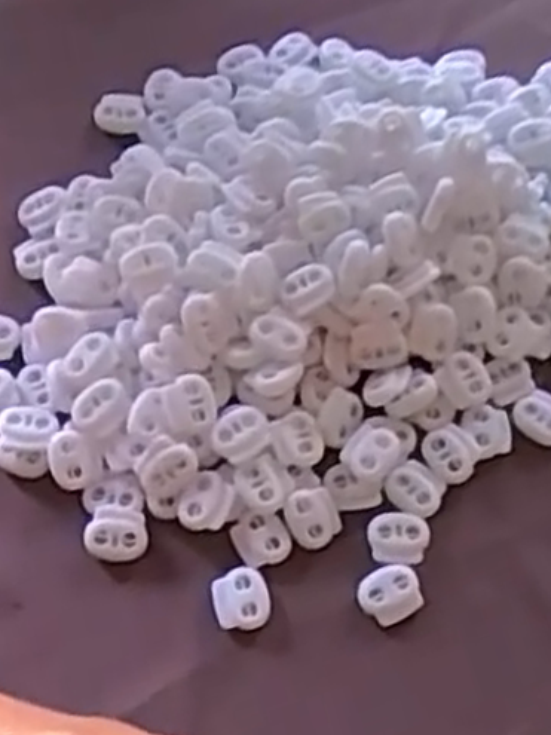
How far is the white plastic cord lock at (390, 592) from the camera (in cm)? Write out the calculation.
Edges: (362, 611), (418, 576)
Physical size ≈ 2.4 cm
Size in the image = √((418 - 362)² + (611 - 576)²) = 66 px
Focal length ≈ 1110 px
Depth = focal length · physical size / size in the image = 1110 · 2.4 / 66 = 40.4 cm
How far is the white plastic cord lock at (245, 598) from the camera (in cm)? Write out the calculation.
Edges: (242, 565), (242, 631)
Physical size ≈ 2.4 cm
Size in the image = 631 - 565 = 66 px
Depth = focal length · physical size / size in the image = 1110 · 2.4 / 66 = 40.4 cm
